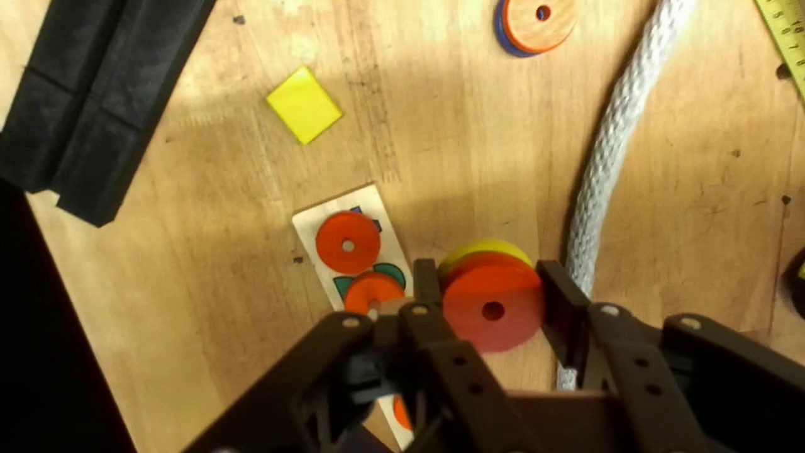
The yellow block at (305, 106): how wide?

~33 millimeters

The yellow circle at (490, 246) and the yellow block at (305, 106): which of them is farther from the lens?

the yellow block

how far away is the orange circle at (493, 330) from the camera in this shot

~151 millimeters

